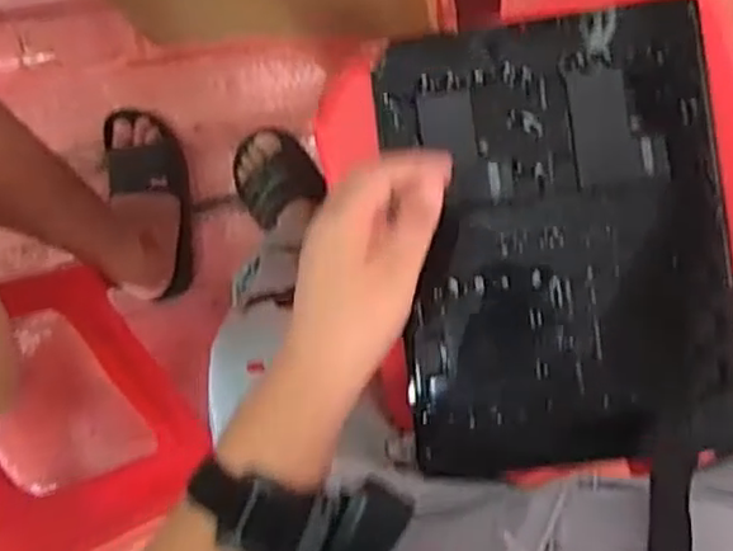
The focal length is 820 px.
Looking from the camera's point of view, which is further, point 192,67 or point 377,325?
point 192,67

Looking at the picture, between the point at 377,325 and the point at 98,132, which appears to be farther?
the point at 98,132

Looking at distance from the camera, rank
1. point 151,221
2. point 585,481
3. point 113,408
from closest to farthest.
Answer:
1. point 585,481
2. point 151,221
3. point 113,408

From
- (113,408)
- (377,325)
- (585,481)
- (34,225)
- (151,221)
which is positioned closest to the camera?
(377,325)

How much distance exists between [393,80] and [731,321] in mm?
269

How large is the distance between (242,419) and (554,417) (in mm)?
242

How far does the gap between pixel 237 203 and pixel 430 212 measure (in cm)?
73.5

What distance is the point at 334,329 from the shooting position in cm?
38.4

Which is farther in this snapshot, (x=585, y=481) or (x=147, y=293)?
(x=147, y=293)

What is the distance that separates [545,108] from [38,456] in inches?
35.16

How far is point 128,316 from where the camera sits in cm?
106.6

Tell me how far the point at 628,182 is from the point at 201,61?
70.9 cm

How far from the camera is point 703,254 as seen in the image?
1.696 feet

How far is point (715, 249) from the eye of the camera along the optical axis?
1.695 ft

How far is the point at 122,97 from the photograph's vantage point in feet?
3.636

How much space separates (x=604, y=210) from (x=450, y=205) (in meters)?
0.100

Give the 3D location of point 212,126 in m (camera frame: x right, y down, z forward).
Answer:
(-0.216, -0.209, 1.147)

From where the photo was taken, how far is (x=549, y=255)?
532mm

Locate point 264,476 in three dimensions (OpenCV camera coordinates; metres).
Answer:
(-0.046, 0.091, 0.374)

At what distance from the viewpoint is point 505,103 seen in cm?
53.8

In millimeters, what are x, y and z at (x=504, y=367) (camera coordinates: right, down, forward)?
(91, 61, 538)

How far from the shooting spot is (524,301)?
0.535 metres

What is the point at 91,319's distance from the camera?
39.37 inches
